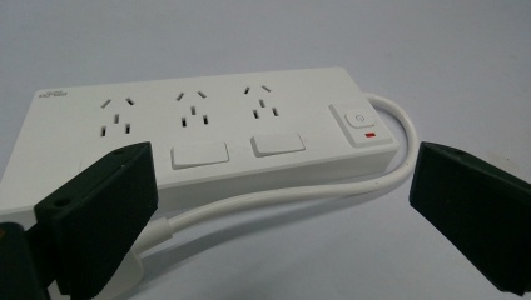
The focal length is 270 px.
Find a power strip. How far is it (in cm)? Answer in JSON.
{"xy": [207, 134], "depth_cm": 15.8}
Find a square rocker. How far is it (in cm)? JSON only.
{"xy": [358, 124], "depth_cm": 17.2}
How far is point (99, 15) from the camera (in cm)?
27.8
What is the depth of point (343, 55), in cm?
27.5
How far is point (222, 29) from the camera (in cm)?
28.4
